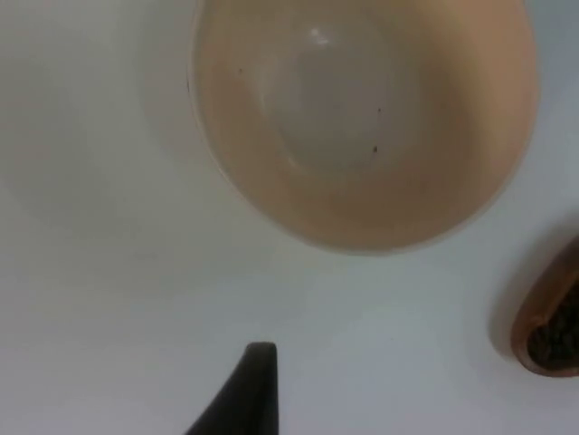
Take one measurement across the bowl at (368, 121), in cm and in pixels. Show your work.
True size ≈ 14.4 cm
Edge pixels: (199, 125), (532, 125)
Apparent size = 532 − 199 = 333 px
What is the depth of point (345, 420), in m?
0.298
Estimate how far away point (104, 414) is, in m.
0.277
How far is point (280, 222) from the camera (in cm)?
24.3
